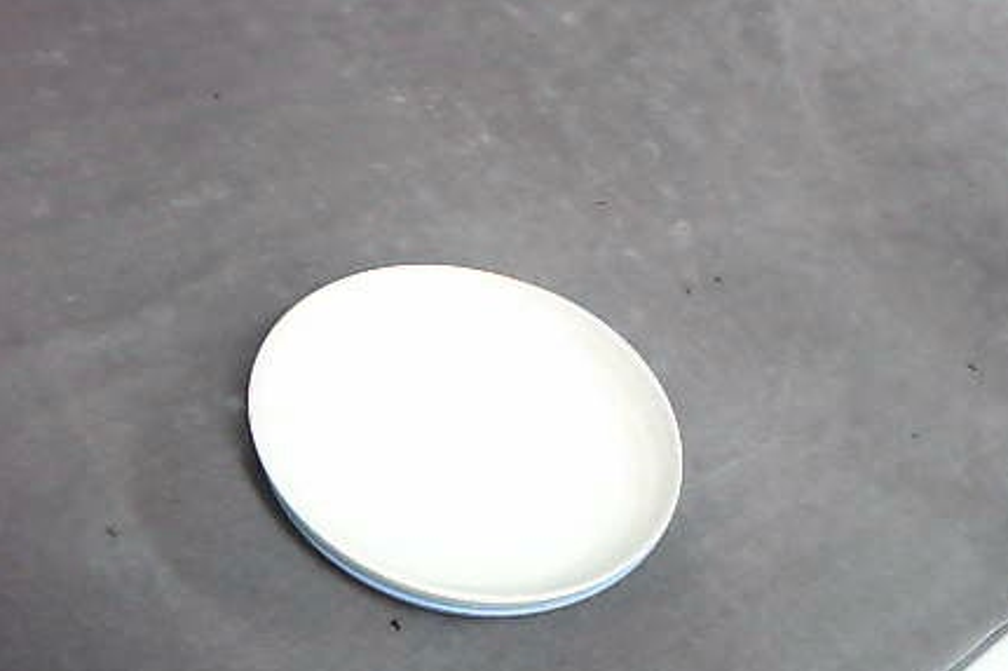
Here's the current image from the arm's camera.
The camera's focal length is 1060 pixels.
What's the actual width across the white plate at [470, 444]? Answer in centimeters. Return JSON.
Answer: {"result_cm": 20.3}
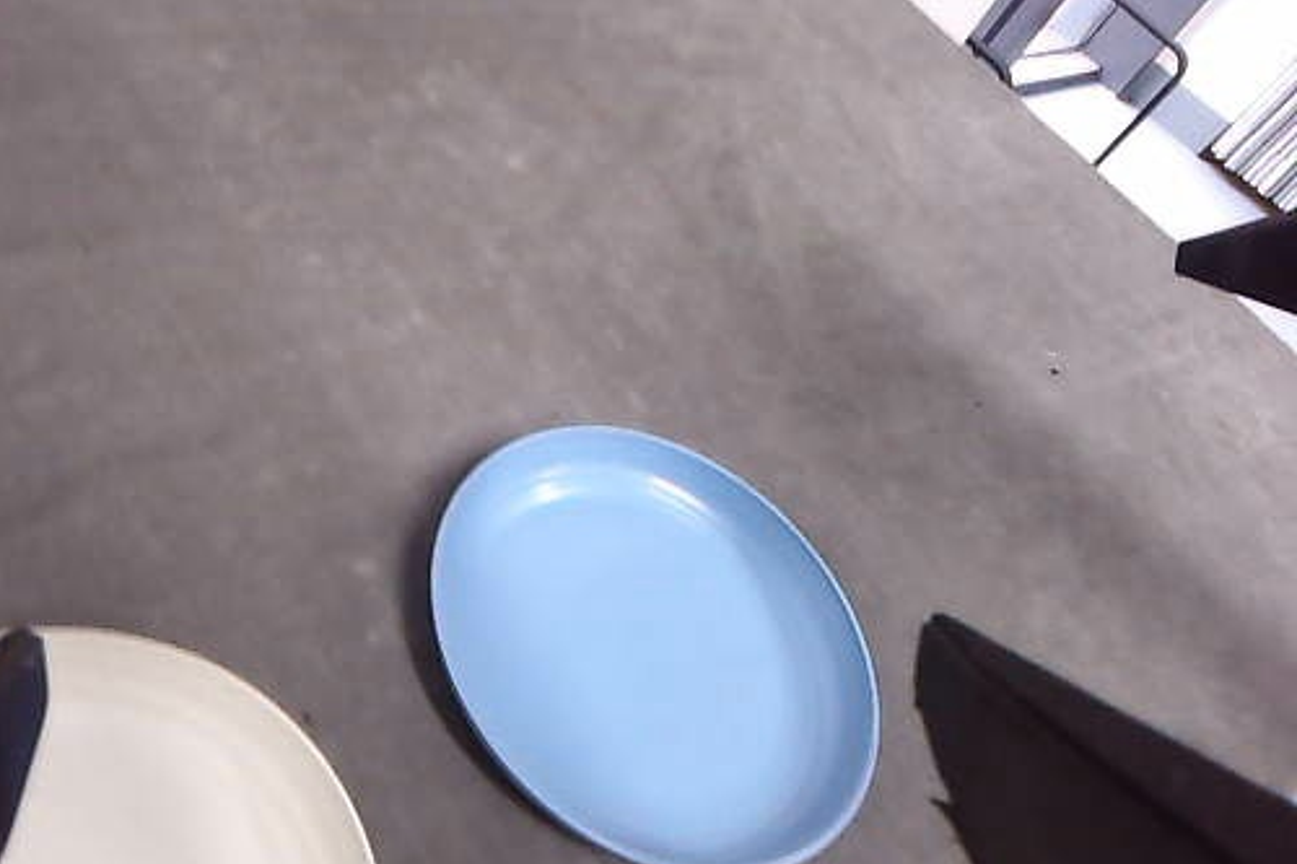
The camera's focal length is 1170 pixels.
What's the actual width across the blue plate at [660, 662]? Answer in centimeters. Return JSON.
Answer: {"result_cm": 19.8}
